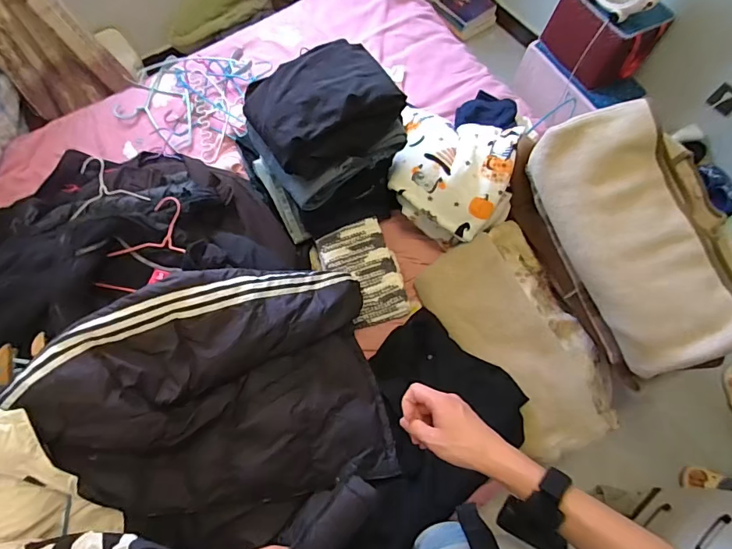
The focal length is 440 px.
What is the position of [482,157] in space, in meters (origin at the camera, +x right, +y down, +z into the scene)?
(0.269, -0.270, 1.024)

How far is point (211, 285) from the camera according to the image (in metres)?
0.787

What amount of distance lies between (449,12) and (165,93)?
1421mm

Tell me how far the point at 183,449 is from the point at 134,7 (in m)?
1.917

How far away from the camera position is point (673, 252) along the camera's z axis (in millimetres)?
837

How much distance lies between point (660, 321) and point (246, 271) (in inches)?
31.24

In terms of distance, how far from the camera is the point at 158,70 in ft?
4.612

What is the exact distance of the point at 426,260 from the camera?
114.4 cm

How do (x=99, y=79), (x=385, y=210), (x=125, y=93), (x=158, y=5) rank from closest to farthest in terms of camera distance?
(x=385, y=210), (x=125, y=93), (x=99, y=79), (x=158, y=5)

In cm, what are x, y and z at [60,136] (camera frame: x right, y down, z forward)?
(-88.7, -40.0, 129.1)

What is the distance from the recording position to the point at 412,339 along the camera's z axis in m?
1.026

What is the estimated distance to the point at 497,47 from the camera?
2.270 m

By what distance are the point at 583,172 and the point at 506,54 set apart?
1.674 meters

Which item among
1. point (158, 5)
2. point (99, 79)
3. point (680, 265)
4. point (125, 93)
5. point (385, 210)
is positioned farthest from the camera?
point (158, 5)

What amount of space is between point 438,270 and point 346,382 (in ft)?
1.175

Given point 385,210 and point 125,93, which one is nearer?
point 385,210

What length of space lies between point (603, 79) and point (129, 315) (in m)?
1.754

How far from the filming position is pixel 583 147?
0.880 m

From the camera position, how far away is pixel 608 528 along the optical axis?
1.347 ft

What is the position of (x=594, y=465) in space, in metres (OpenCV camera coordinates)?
(0.721, 0.605, 1.406)

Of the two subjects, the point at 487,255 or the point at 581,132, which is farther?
the point at 487,255

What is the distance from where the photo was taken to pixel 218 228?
3.445ft

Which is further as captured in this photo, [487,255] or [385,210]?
[385,210]
